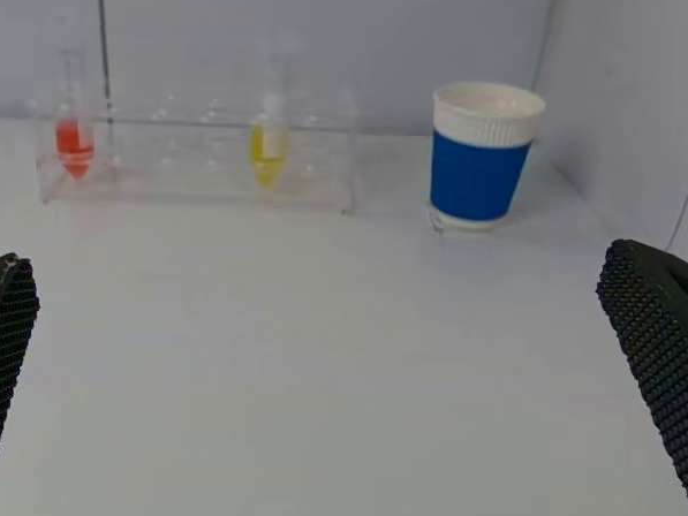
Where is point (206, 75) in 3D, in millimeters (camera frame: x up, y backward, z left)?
(172, -709, 131)

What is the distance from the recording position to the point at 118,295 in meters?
0.451

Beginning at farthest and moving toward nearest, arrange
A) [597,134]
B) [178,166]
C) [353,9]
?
[353,9] > [597,134] > [178,166]

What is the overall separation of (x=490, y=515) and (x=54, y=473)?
19.5 centimetres

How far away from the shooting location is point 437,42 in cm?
71.7

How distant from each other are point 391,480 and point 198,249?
0.760 ft

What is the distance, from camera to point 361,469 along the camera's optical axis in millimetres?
348

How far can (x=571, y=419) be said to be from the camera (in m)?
0.394

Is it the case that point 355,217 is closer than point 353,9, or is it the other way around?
point 355,217

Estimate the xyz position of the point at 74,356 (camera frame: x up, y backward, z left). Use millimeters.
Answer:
(-54, -396, 148)

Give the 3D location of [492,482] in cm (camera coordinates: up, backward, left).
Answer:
(-10.4, -35.0, -6.8)

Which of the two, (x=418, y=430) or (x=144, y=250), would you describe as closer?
(x=418, y=430)

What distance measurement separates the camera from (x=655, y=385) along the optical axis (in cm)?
11.2

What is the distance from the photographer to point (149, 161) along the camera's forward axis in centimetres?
58.0

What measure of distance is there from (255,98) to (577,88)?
28.7cm

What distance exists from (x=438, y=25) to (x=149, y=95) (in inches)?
10.90

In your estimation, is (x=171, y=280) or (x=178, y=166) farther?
(x=178, y=166)

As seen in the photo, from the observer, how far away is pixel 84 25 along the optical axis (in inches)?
26.68

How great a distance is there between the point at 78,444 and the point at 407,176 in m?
0.390

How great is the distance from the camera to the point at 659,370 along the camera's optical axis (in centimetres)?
11.0

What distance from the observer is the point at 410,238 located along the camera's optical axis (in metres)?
0.550

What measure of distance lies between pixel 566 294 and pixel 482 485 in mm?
194

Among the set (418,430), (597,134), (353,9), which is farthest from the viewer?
(353,9)
